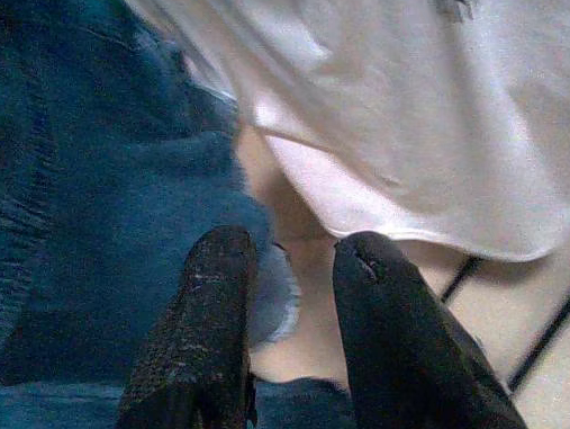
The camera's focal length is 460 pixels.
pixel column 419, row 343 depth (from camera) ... 6.5 centimeters
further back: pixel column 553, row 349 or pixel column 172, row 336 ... pixel column 553, row 349
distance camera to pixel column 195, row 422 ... 5.7 centimeters
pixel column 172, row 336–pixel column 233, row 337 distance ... 0.8 centimeters
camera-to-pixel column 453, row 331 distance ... 6.8 centimeters
